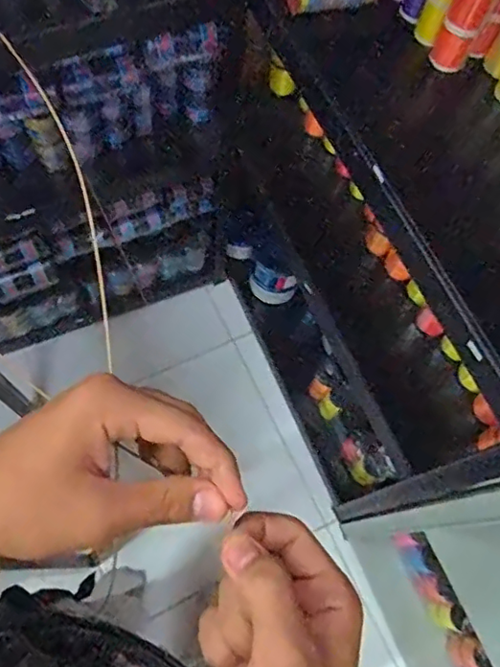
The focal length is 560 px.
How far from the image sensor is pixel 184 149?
109.5cm

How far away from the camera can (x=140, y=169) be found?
1069 millimetres

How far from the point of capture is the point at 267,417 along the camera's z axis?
1493mm

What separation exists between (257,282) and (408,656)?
0.897 meters

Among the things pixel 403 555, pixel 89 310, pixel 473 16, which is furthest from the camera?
pixel 89 310

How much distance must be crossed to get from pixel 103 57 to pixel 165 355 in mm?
848

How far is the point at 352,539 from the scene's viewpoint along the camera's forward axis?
4.329 feet

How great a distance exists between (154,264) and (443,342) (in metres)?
0.757

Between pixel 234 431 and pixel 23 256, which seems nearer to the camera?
pixel 23 256

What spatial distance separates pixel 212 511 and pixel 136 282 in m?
1.177

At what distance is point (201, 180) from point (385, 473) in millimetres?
732

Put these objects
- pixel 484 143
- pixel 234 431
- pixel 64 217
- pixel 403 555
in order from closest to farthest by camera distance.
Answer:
pixel 484 143
pixel 64 217
pixel 403 555
pixel 234 431

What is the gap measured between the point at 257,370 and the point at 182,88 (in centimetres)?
77.0

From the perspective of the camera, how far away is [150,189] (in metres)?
1.128

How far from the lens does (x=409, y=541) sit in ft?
3.989

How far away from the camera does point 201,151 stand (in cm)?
113.8

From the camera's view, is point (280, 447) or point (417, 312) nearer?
point (417, 312)

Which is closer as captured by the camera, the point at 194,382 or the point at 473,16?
the point at 473,16

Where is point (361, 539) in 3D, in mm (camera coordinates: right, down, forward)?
(250, 461, 1314)

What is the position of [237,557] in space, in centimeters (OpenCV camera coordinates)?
(-0.6, 10.5, 27.4)

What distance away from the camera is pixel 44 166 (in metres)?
0.965

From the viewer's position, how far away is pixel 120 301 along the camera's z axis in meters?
1.435

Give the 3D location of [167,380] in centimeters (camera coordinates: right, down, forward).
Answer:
(-22.4, 12.6, 152.1)
